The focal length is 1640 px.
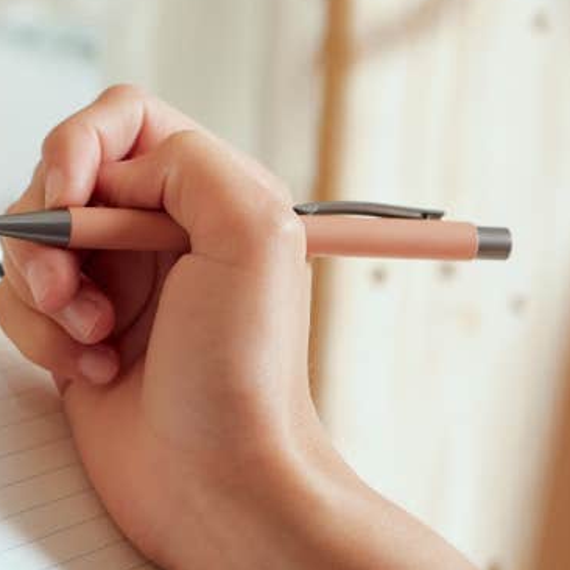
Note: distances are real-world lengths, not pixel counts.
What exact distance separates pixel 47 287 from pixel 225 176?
0.24ft

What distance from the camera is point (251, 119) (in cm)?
114

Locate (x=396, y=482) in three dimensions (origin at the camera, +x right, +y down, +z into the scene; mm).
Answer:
(73, 129, 1076)

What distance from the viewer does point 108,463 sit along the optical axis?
1.87 feet

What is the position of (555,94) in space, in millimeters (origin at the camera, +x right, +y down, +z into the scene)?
(173, -122, 1059)

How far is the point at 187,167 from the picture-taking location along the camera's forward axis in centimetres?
57

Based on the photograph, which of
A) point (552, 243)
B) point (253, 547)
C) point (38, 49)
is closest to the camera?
point (253, 547)

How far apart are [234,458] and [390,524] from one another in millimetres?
57

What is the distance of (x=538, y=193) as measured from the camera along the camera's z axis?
107 cm

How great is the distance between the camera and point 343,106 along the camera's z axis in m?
1.00

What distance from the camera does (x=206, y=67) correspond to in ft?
3.71

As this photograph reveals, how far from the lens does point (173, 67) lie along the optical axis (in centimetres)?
113

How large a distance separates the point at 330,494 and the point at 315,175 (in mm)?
492

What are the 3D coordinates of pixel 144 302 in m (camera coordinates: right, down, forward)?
(-0.05, 0.01, 0.61)

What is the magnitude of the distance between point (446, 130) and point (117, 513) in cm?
53

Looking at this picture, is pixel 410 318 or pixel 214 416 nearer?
pixel 214 416

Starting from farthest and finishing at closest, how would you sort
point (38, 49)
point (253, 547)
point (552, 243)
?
point (552, 243), point (38, 49), point (253, 547)

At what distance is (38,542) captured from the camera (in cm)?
53

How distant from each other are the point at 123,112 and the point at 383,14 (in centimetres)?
43

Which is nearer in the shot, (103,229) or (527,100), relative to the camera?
(103,229)

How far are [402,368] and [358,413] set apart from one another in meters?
0.04

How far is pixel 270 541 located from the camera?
21.2 inches

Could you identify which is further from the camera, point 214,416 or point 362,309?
point 362,309
